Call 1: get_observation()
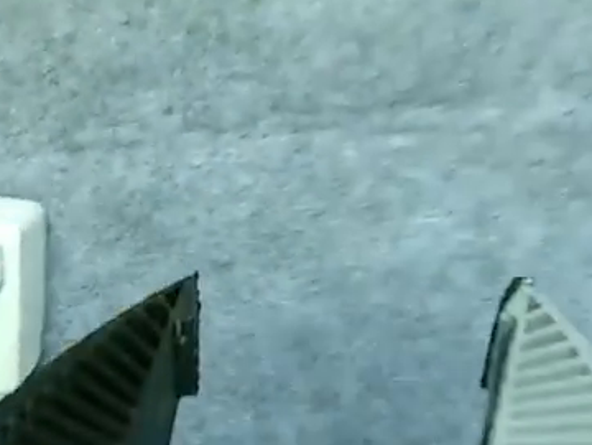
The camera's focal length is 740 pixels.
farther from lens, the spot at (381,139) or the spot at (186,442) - the spot at (186,442)
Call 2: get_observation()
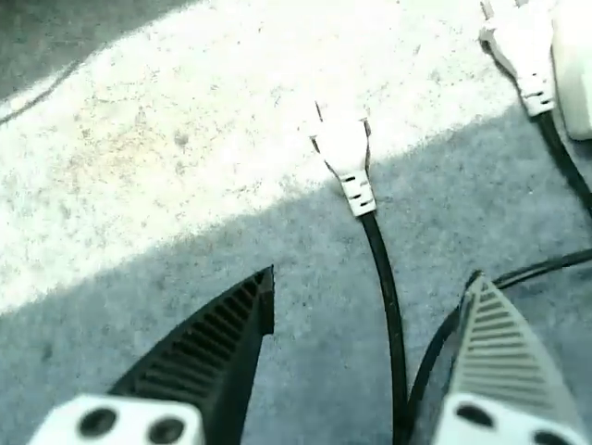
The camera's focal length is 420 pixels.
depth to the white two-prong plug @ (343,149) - 0.172 m
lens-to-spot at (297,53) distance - 0.178 m
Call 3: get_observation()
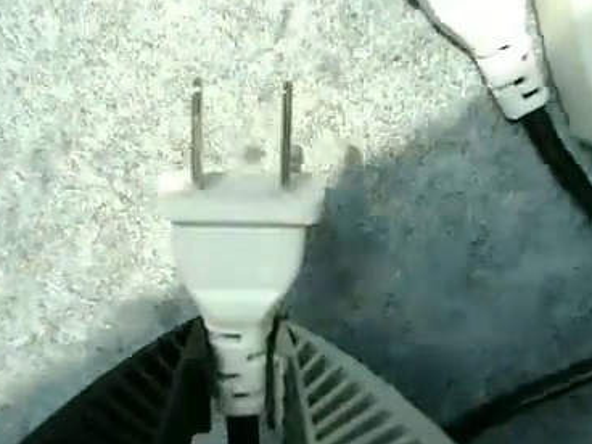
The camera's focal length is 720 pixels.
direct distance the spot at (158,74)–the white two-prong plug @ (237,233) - 0.053 m
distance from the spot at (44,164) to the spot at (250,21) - 0.056 m
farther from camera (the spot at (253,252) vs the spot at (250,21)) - the spot at (250,21)
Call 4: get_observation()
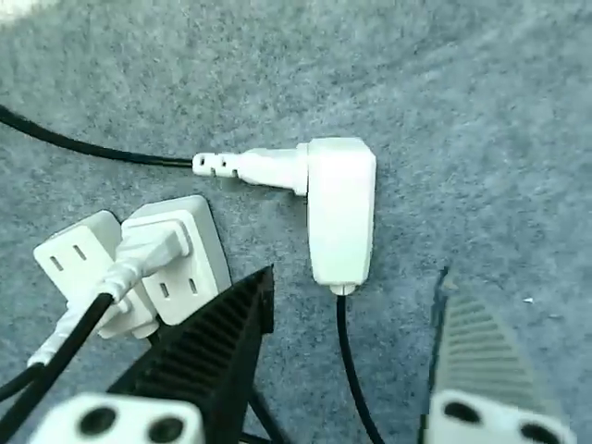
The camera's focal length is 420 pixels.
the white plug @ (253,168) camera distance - 0.138 m
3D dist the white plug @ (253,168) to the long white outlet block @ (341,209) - 0.032 m
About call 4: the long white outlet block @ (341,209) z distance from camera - 0.135 m
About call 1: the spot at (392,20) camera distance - 0.173 m
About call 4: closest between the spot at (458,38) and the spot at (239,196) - the spot at (458,38)
